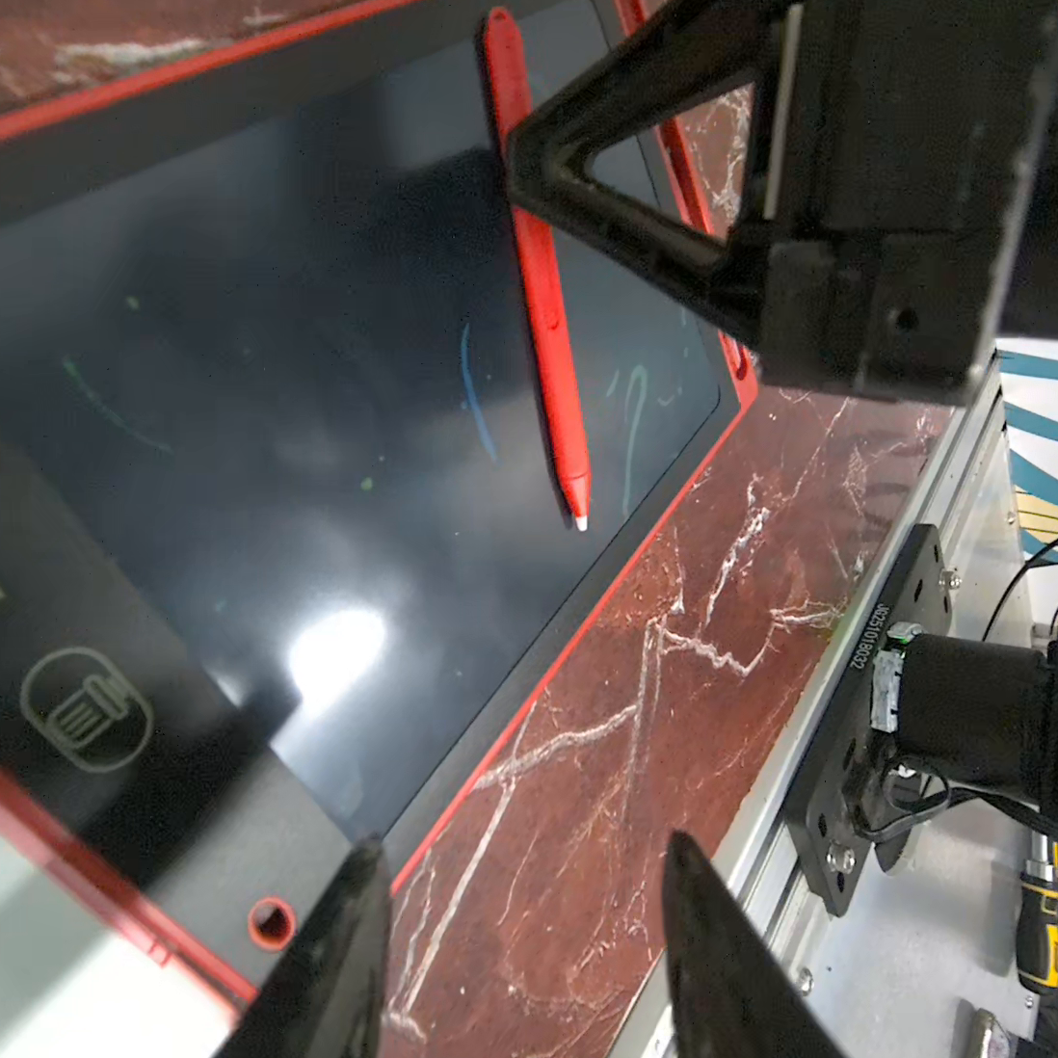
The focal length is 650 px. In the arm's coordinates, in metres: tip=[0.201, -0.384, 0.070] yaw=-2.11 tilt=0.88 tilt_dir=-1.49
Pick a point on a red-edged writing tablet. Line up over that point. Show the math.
Red-edged writing tablet: pixel (201, 369)
Going straight down, the gripper lands at: (350, 760)
Offset right in the image ≈ -0.027 m
Offset up in the image ≈ 0.071 m
Image right, in the arm's axes = (cos(yaw), sin(yaw)) = (cos(-2.11), sin(-2.11)) = (-0.513, -0.858)
Image up, in the arm's axes = (-sin(yaw), cos(yaw)) = (0.858, -0.513)
Move = offset right * image right + offset up * image up = -0.027 * (-0.513, -0.858) + 0.071 * (0.858, -0.513) = (0.075, -0.013) m
New position = tip + move = (0.201, -0.384) + (0.075, -0.013) = (0.276, -0.397) m
Length of the move = sqrt(0.075^2 + (-0.013)^2) = 0.076 m
Lined up already (within 0.02 m)? 0.076 >= 0.02, so no
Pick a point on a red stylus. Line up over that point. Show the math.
Red stylus: pixel (545, 300)
Going straight down, the gripper lands at: (350, 760)
Offset right in the image ≈ 0.054 m
Offset up in the image ≈ 0.096 m
Image right, in the arm's axes = (cos(yaw), sin(yaw)) = (cos(-2.11), sin(-2.11)) = (-0.513, -0.858)
Image up, in the arm's axes = (-sin(yaw), cos(yaw)) = (0.858, -0.513)
Move = offset right * image right + offset up * image up = 0.054 * (-0.513, -0.858) + 0.096 * (0.858, -0.513) = (0.055, -0.096) m
New position = tip + move = (0.201, -0.384) + (0.055, -0.096) = (0.256, -0.480) m
Length of the move = sqrt(0.055^2 + (-0.096)^2) = 0.111 m
Lined up already (within 0.02 m)? 0.111 >= 0.02, so no
